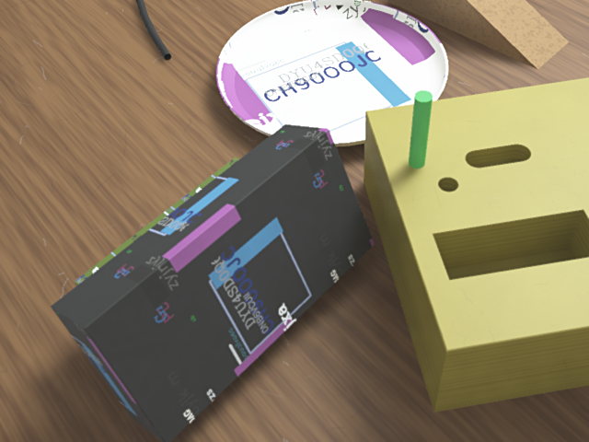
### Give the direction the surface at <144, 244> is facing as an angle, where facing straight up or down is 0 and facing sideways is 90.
25 deg

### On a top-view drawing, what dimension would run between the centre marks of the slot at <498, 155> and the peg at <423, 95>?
4.5 cm

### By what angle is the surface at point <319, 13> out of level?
30 deg

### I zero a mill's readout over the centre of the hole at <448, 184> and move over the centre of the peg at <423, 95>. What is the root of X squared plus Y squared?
2.3 cm

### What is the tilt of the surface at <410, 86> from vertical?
90 deg

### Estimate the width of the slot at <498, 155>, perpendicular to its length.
1.4 cm

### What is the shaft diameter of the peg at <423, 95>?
0.9 cm

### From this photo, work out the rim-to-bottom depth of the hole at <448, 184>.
0.9 cm

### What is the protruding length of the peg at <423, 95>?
4.8 cm

